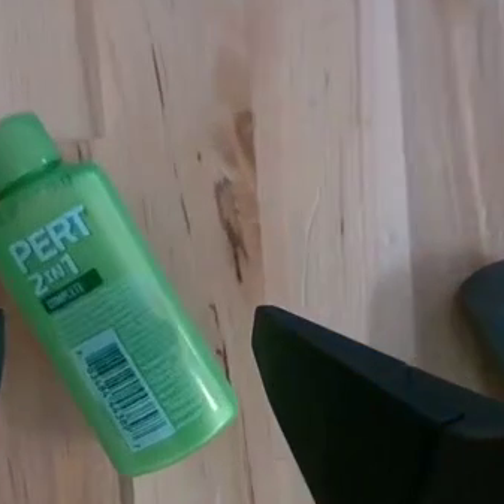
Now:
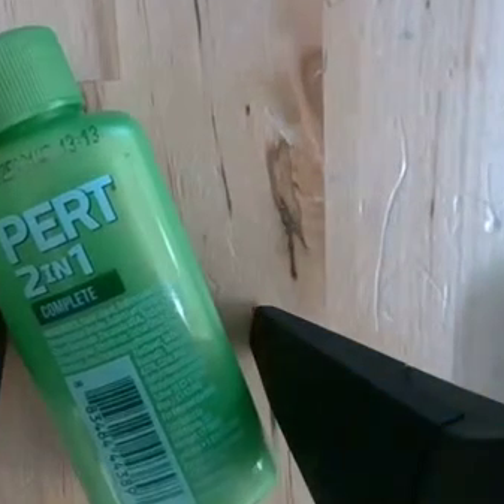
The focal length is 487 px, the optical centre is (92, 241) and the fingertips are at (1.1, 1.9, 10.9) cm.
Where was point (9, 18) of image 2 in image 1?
[25, 98]
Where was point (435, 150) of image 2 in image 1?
[341, 184]
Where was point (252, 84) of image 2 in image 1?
[201, 138]
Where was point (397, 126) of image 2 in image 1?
[310, 166]
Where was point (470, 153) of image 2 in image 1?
[366, 186]
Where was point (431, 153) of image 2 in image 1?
[338, 186]
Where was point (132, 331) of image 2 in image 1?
[111, 310]
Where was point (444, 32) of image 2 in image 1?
[341, 98]
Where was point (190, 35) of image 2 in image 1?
[155, 104]
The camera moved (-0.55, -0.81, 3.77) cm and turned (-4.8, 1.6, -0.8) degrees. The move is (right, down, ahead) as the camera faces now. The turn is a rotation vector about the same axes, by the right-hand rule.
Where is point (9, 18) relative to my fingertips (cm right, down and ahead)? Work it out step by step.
In image 1: (25, 98)
Lens distortion: small
Without the rotation = (25, 98) rotated by (4.8, -1.6, 0.8) degrees = (11, 51)
Disparity in y = 51 - 18 = 33 px
Pixels from centre = 51 - 241 = -190 px
Depth = (focal length * move down - pixels from centre * move ahead) / disparity = (487 * (-0.81) - (-190) * 3.77) / 33 = (-394.47 - (-716.3)) / 33 = 321.83 / 33 = 9.8 cm
Right of the camera = (x - centre x) * depth / focal length = (9 - 92) * 9.8 / 487 = -1.7 cm
Down from the camera = (y - centre y) * depth / focal length = (18 - 241) * 9.8 / 487 = -4.5 cm
From the fingertips = (right, down, depth) - fingertips = (-1.7, -4.5, 9.8) - (1.1, 1.9, 10.9) = (-2.8, -6.4, -1.1) cm
Between the fingers? no
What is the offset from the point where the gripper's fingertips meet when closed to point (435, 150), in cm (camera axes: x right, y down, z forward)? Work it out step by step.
In image 1: (341, 184)
Lens distortion: small
Without the rotation = (341, 184) rotated by (4.8, -1.6, 0.8) degrees = (328, 147)
Disparity in x = 328 - 435 = -107 px
Pixels from centre = 328 - 92 = 236 px
Depth = (focal length * move right - pixels from centre * move ahead) / disparity = (487 * (-0.55) - 236 * 3.77) / (-107) = (-267.85 - 889.72) / (-107) = -1157.57 / (-107) = 10.8 cm
Right of the camera = (x - centre x) * depth / focal length = (435 - 92) * 10.8 / 487 = 7.6 cm
Down from the camera = (y - centre y) * depth / focal length = (150 - 241) * 10.8 / 487 = -2.0 cm
From the fingertips = (right, down, depth) - fingertips = (7.6, -2.0, 10.8) - (1.1, 1.9, 10.9) = (6.5, -3.9, -0.1) cm
Between the fingers? no
